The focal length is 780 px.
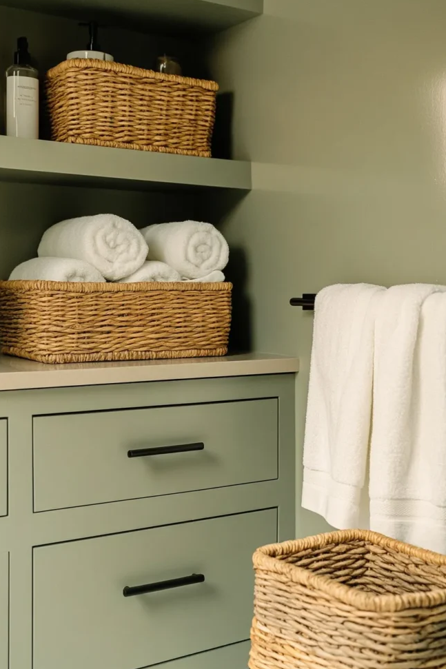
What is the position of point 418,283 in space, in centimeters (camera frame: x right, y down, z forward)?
(34, -9, 134)

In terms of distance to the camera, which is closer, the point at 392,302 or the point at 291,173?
the point at 392,302

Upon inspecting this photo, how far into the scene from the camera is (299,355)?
5.54 feet

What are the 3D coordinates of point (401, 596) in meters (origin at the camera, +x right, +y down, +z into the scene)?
(0.22, 0.32, 0.96)

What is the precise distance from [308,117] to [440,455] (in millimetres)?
805

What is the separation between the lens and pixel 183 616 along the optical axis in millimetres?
1532

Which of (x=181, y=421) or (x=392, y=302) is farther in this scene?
(x=181, y=421)

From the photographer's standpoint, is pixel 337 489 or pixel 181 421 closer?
pixel 337 489

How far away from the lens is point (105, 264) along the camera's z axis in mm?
1584

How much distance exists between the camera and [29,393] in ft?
4.45

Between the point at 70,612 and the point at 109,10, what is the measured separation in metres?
1.29

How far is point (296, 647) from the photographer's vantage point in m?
1.07

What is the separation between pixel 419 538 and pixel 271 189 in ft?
2.89

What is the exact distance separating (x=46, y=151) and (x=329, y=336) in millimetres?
692

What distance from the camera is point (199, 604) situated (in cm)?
155

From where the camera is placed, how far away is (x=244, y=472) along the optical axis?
63.4 inches

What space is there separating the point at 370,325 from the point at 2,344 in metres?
0.86

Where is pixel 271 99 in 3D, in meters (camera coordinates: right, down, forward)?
(0.11, -0.53, 1.75)

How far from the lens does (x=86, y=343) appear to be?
1543 millimetres

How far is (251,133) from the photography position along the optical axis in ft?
5.98

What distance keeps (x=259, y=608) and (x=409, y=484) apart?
0.31 meters
